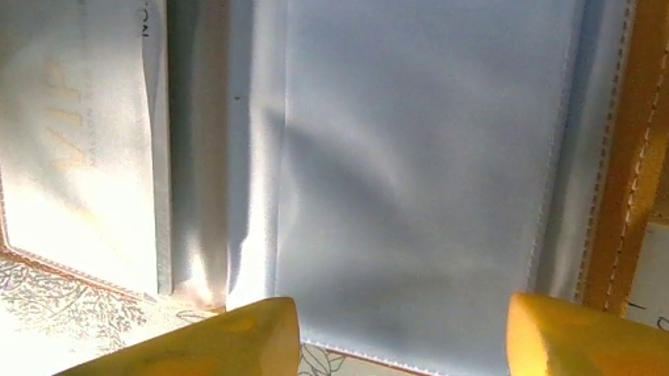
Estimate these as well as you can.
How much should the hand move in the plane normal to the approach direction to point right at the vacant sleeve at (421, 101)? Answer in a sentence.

The alignment correction needed for the vacant sleeve at (421, 101) in gripper coordinates is 0.1 in right and 1.5 in up.

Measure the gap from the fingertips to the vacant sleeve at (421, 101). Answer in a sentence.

From the end effector fingertips to the vacant sleeve at (421, 101) it is 1.6 in.

